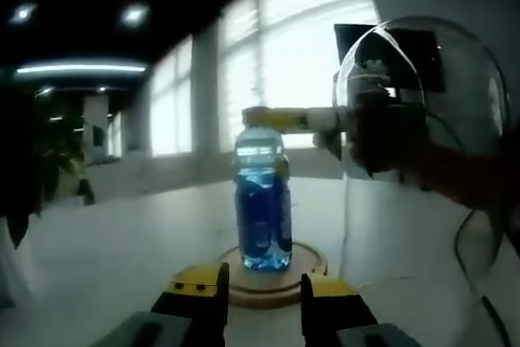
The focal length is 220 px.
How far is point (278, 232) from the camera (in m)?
0.264
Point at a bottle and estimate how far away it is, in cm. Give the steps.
Pixel: (262, 163)
Edges: (235, 199), (289, 197)
Size in pixels = √((289 − 235)² + (199 − 197)²) = 54 px
Actual size ≈ 6.6 cm
Depth = focal length × actual size / size in pixels = 220 × 6.6 / 54 = 26.9 cm
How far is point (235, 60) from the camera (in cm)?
211.6
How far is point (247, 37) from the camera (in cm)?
199.4
